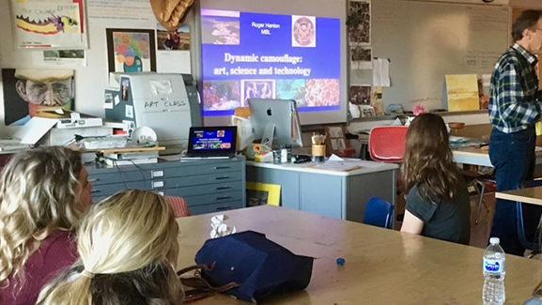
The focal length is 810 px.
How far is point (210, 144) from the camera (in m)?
5.488
